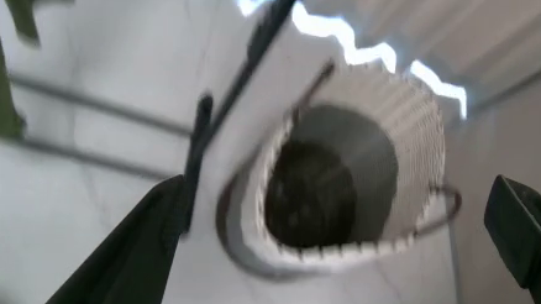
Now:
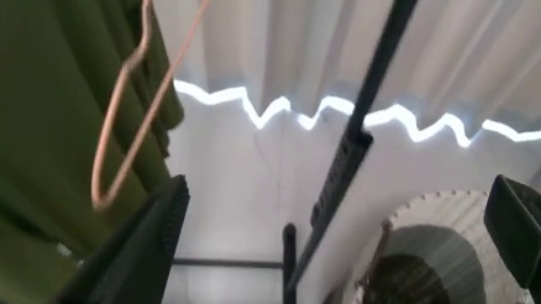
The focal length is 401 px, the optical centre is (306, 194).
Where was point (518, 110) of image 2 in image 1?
[445, 59]
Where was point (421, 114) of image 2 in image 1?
[362, 32]
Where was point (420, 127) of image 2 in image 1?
[358, 47]
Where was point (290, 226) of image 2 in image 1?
[208, 99]
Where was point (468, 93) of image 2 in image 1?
[408, 26]
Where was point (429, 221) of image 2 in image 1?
[359, 106]
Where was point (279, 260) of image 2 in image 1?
[189, 128]
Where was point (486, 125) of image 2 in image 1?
[414, 67]
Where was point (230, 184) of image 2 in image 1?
[148, 37]
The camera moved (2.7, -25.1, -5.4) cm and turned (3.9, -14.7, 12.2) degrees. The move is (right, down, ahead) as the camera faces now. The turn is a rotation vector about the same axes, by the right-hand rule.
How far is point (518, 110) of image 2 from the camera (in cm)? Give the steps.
In image 1: (445, 59)
Lens distortion: small
Without the rotation = (445, 59) rotated by (-3.9, 14.7, -12.2) degrees = (534, 34)
Shift in y = 34 − 110 = -76 px
Pixels from centre = 34 − 194 = -160 px
Depth = (focal length × move down − pixels from centre × move ahead) ÷ shift = (401 × (-25.1) − (-160) × (-5.4)) ÷ (-76) = (-10065.1 − 864) ÷ (-76) = -10929.1 ÷ (-76) = 143.8 cm
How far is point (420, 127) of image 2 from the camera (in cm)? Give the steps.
In image 1: (358, 47)
Lens distortion: small
Without the rotation = (358, 47) rotated by (-3.9, 14.7, -12.2) degrees = (434, 51)
Shift in y = 51 − 127 = -76 px
Pixels from centre = 51 − 194 = -143 px
Depth = (focal length × move down − pixels from centre × move ahead) ÷ shift = (401 × (-25.1) − (-143) × (-5.4)) ÷ (-76) = (-10065.1 − 772.2) ÷ (-76) = -10837.3 ÷ (-76) = 142.6 cm
